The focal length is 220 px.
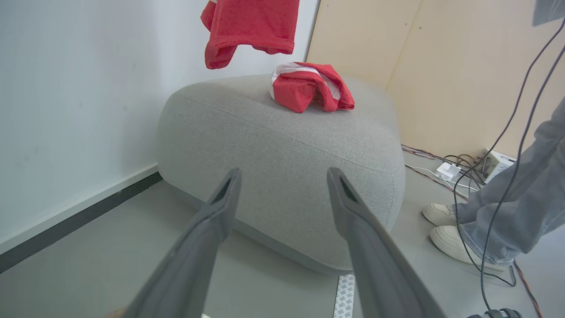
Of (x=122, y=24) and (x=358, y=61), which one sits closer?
(x=122, y=24)

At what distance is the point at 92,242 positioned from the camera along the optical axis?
17.27 inches

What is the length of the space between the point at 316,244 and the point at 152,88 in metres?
0.541

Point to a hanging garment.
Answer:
(252, 26)

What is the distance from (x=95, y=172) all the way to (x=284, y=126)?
0.438 m

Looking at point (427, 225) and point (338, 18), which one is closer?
point (427, 225)

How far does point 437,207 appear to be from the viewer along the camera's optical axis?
2.444 ft

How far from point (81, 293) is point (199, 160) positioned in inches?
12.34

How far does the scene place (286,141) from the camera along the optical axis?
0.402 metres

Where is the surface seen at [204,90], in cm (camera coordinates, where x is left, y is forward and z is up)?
(17.8, 48.2, 17.8)

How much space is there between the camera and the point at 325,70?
43.1 cm

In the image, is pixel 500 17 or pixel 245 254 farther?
pixel 500 17

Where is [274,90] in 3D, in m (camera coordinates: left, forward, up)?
(0.018, 0.445, 0.164)

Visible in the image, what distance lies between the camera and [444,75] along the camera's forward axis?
1103 millimetres

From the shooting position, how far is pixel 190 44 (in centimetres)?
59.3

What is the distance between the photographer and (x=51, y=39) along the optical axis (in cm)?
32.4

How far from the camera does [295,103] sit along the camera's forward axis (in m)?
0.435

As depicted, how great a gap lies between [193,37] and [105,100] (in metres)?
0.301
